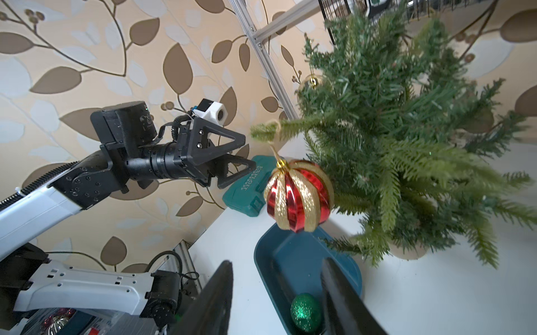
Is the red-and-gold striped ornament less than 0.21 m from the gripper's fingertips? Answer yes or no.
Yes.
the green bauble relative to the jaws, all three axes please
0.064 m right, 0.300 m down, 0.134 m forward.
